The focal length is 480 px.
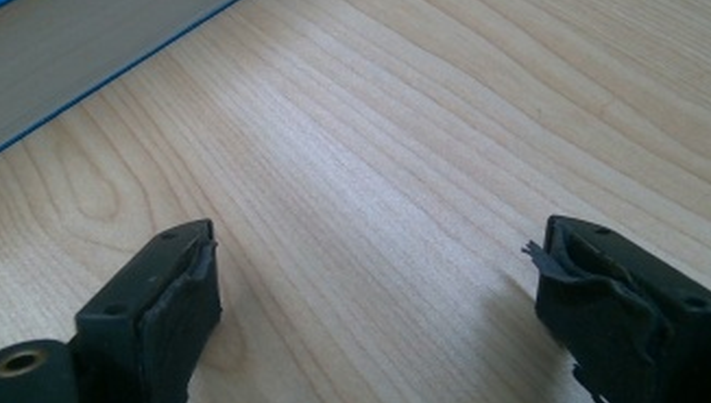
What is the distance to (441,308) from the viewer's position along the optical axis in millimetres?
105

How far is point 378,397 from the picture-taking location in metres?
0.10

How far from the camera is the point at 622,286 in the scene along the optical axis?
0.226 feet

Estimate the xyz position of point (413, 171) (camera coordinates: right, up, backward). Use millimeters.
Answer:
(15, 8, -124)

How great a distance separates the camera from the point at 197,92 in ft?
0.45

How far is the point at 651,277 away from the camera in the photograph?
2.66 inches

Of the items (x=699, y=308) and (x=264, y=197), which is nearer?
(x=699, y=308)

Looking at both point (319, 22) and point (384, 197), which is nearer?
point (384, 197)

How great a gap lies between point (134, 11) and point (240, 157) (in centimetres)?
5.3

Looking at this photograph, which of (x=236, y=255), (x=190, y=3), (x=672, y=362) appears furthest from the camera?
(x=190, y=3)

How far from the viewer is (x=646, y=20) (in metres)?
0.16

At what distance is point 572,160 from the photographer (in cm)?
12.8

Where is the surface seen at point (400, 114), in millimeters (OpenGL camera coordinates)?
(12, 24, -134)

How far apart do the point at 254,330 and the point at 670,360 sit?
0.244 ft

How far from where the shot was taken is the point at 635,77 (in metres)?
0.14

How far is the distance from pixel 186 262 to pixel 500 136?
0.09 meters

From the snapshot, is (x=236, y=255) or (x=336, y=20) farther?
(x=336, y=20)

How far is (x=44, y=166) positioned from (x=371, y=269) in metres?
0.09

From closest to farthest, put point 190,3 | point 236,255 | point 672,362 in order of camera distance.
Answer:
point 672,362 < point 236,255 < point 190,3

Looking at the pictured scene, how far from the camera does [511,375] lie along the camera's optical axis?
98 mm

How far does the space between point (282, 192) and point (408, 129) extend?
3.9 cm

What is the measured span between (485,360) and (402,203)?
0.04 meters

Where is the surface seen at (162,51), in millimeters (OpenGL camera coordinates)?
(-60, 46, -145)
